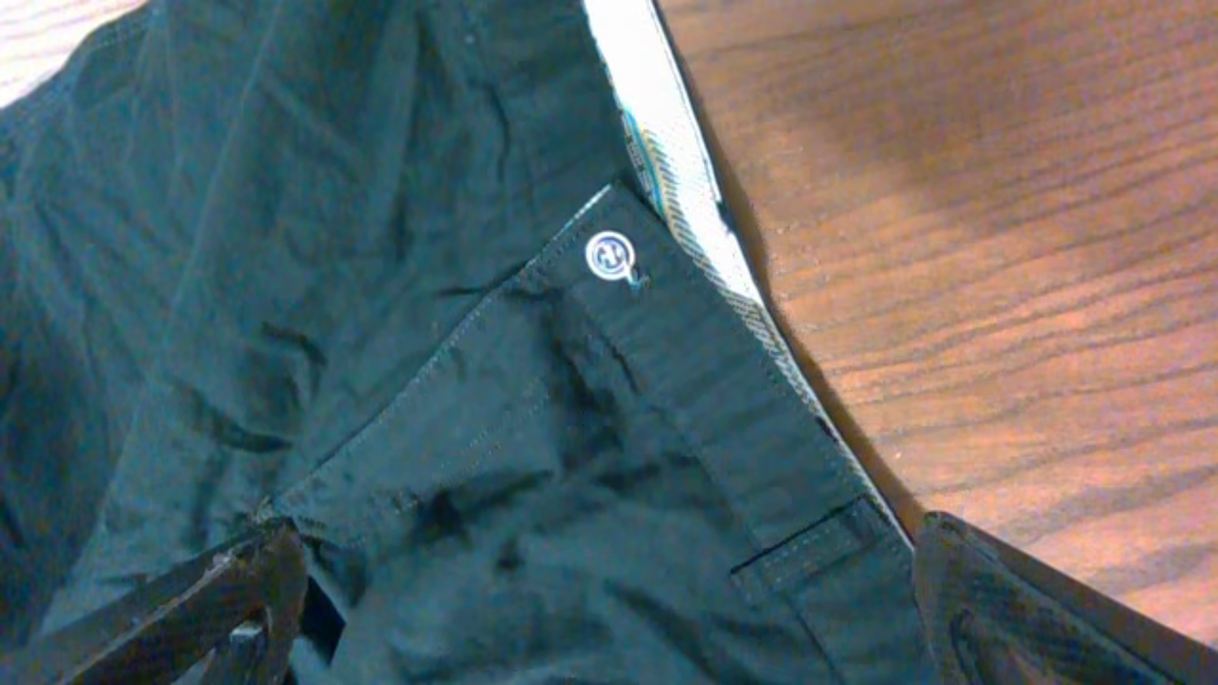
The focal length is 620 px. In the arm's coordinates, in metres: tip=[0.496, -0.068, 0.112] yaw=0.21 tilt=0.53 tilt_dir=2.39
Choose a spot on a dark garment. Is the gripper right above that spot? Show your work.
Dark garment: at (324, 339)
Going straight down, the gripper lands at: (716, 445)
Gap right in the picture ~ -0.166 m
Gap up in the picture ~ 0.034 m
Picture right, in the arm's axes = (cos(yaw), sin(yaw)) = (cos(0.21), sin(0.21)) = (0.978, 0.208)
Picture up, in the arm's axes = (-sin(yaw), cos(yaw)) = (-0.208, 0.978)
Move = gap right * picture right + gap up * picture up = -0.166 * (0.978, 0.208) + 0.034 * (-0.208, 0.978) = (-0.169, -0.001) m
Target = tip + move = (0.496, -0.068) + (-0.169, -0.001) = (0.327, -0.069) m
Length of the move = sqrt((-0.169)**2 + (-0.001)**2) = 0.169 m
Lined up (within 0.02 m)? 0.169 >= 0.02, so no
